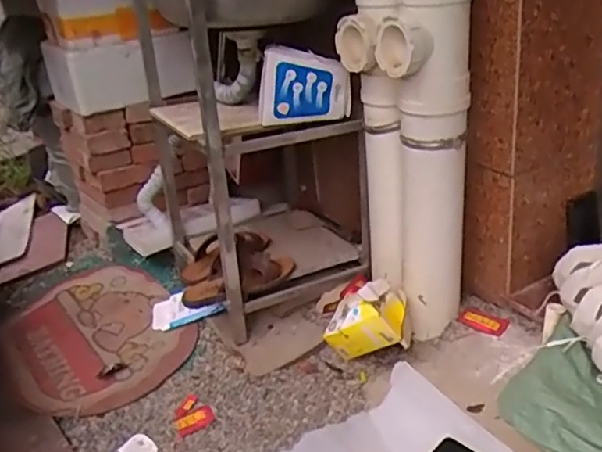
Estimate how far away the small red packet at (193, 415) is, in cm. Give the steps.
Edge pixels: (207, 405), (178, 435)
True size: about 7.8 cm
Size in pixels = sqrt((207 - 178)^2 + (435 - 405)^2) = 42 px
Focal length: about 620 px
Distance from the camera = focal length * true size / size in pixels = 620 * 7.8 / 42 = 115.1 cm
